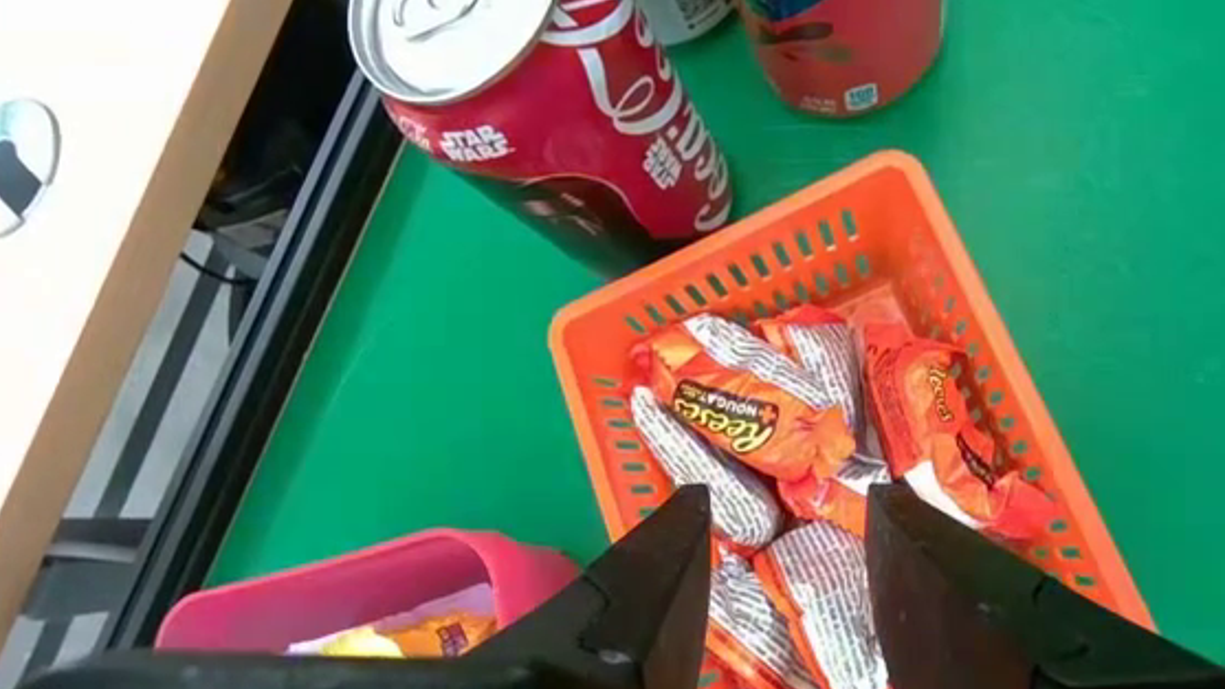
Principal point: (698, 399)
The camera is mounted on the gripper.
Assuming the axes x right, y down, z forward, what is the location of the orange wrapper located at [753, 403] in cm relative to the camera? [1.6, 0.1, 20.9]
